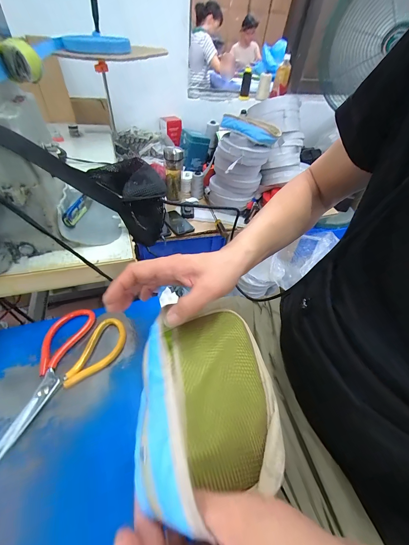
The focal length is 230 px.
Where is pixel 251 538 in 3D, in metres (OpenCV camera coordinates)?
(0.029, 0.163, 0.143)

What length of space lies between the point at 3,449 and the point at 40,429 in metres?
0.035

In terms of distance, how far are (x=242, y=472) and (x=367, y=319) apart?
0.191m

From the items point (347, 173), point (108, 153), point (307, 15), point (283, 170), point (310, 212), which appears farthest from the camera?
point (307, 15)

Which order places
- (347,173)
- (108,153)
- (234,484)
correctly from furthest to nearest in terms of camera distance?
(108,153) > (347,173) > (234,484)

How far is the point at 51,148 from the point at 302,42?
1.606 meters

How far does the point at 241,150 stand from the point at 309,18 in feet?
3.643

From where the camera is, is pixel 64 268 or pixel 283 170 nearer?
pixel 64 268

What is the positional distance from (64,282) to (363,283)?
0.401 metres

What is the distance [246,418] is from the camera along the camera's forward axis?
238 millimetres

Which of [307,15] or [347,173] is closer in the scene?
[347,173]

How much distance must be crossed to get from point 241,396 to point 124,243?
0.293 metres

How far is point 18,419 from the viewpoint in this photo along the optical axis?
27.5cm

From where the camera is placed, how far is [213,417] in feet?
0.743

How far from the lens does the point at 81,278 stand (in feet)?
1.211

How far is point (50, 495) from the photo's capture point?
238 mm

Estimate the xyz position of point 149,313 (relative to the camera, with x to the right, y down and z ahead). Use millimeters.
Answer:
(-94, 70, 395)

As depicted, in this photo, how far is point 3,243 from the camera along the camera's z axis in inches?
13.30

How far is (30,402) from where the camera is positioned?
11.23 inches

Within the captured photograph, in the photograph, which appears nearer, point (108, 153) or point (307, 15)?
point (108, 153)

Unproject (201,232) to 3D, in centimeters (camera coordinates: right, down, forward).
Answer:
(-1.1, -14.9, 86.3)

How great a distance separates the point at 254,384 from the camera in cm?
26.2

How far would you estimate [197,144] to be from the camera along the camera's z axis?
3.391 feet
